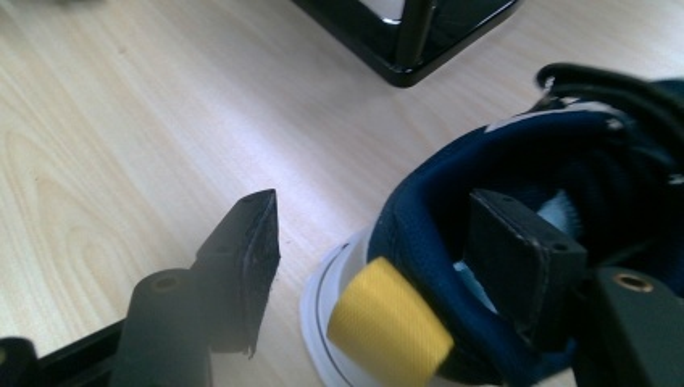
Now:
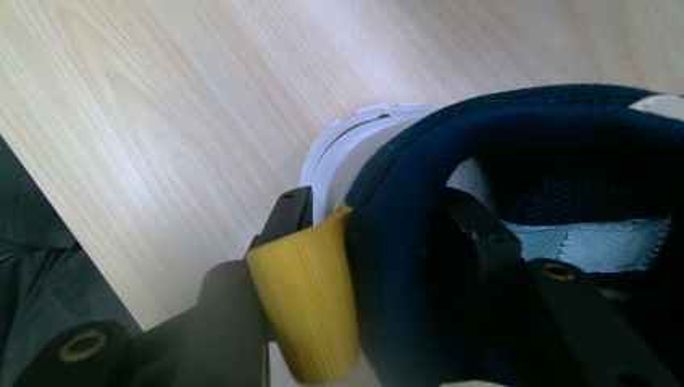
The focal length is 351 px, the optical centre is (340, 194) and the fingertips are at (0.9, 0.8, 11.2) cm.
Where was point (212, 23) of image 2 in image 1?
[147, 140]
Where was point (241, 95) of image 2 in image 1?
[164, 191]
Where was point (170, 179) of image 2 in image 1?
[75, 270]
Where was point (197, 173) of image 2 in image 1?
[108, 261]
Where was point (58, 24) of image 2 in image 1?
[1, 143]
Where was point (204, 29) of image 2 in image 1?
[139, 144]
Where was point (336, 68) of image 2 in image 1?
[251, 171]
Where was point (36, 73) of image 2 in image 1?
out of view
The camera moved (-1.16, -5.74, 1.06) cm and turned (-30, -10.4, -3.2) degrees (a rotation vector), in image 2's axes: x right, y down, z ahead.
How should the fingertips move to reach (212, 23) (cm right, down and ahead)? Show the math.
Match in image 1: (147, 140)
Lens distortion: small
Without the rotation = (147, 140) rotated by (30, 10.4, 3.2) degrees = (196, -83)
Parallax in y = -83 − 23 = -106 px
Pixels from centre = -83 − 194 = -277 px
Depth = (focal length × move down − pixels from centre × move ahead) ÷ parallax = (351 × (-5.74) − (-277) × 1.06) ÷ (-106) = (-2014.74 − (-293.62)) ÷ (-106) = -1721.12 ÷ (-106) = 16.2 cm
Right of the camera = (x − centre x) × depth ÷ focal length = (212 − 340) × 16.2 ÷ 351 = -5.9 cm
Down from the camera = (y − centre y) × depth ÷ focal length = (23 − 194) × 16.2 ÷ 351 = -7.9 cm
From the fingertips = (right, down, depth) − fingertips = (-5.9, -7.9, 16.2) − (0.9, 0.8, 11.2) = (-6.8, -8.7, 5.0) cm
Is that point where the fingertips would close? no
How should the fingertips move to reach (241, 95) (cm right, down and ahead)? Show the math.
Match in image 1: (164, 191)
Lens distortion: small
Without the rotation = (164, 191) rotated by (30, 10.4, 3.2) degrees = (224, -14)
Parallax in y = -14 − 95 = -109 px
Pixels from centre = -14 − 194 = -208 px
Depth = (focal length × move down − pixels from centre × move ahead) ÷ parallax = (351 × (-5.74) − (-208) × 1.06) ÷ (-109) = (-2014.74 − (-220.48)) ÷ (-109) = -1794.26 ÷ (-109) = 16.5 cm
Right of the camera = (x − centre x) × depth ÷ focal length = (241 − 340) × 16.5 ÷ 351 = -4.7 cm
Down from the camera = (y − centre y) × depth ÷ focal length = (95 − 194) × 16.5 ÷ 351 = -4.7 cm
From the fingertips = (right, down, depth) − fingertips = (-4.7, -4.7, 16.5) − (0.9, 0.8, 11.2) = (-5.6, -5.5, 5.3) cm
Is that point where the fingertips would close? no
